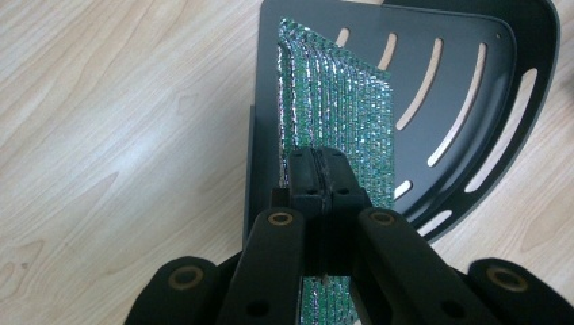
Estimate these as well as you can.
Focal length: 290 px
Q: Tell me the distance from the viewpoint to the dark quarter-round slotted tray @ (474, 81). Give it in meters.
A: 0.250m
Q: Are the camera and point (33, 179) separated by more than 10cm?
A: Yes
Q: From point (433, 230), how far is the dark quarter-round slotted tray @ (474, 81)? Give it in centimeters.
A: 13.6cm
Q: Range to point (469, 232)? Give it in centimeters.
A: 24.6cm
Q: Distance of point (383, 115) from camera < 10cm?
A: No
